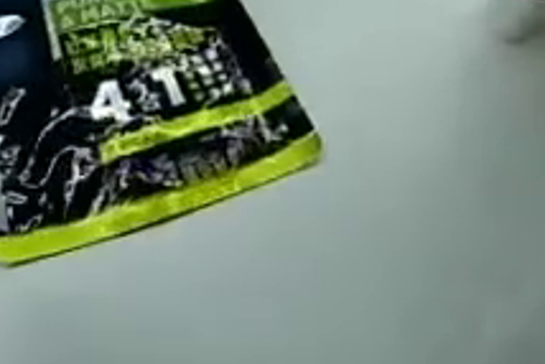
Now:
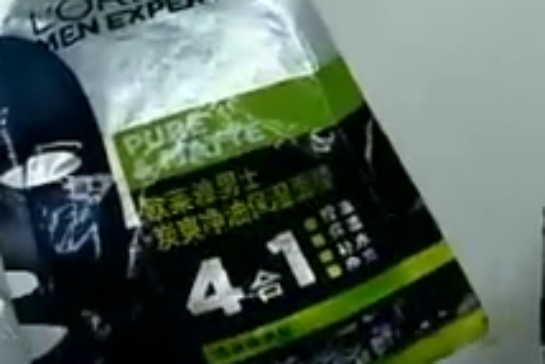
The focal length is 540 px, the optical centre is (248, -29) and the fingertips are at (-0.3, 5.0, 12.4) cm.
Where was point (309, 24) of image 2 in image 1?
out of view
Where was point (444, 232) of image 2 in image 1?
[285, 77]
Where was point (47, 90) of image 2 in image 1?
out of view
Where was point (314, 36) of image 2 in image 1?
out of view
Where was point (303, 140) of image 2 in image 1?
[183, 9]
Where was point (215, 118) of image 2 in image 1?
out of view
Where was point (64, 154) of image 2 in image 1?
[14, 16]
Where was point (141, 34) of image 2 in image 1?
out of view
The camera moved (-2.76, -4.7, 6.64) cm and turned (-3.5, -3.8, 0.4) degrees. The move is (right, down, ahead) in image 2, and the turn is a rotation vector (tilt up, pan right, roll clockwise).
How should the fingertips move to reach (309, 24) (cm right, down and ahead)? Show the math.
Same point in image 1: out of view, so can't triangulate
Estimated depth ≈ 17.9 cm
Right of the camera = (x - centre x) × depth / focal length = (309 - 248) × 17.9 / 540 = 2.0 cm
Down from the camera = (y - centre y) × depth / focal length = (24 - (-29)) × 17.9 / 540 = 1.8 cm
Offset = (right, down, depth) - fingertips = (2.0, 1.8, 17.9) - (-0.3, 5.0, 12.4) = (2.3, -3.2, 5.5) cm
Between the fingers? no
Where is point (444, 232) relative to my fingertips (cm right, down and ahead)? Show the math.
Same point in image 1: (285, 77)
Lens distortion: too large to triangulate
Estimated depth ≈ 13.5 cm
Right of the camera ≈ 5.6 cm
Down from the camera ≈ 7.6 cm
Offset = (right, down, depth) - fingertips = (5.6, 7.6, 13.5) - (-0.3, 5.0, 12.4) = (5.9, 2.6, 1.1) cm
Between the fingers? no
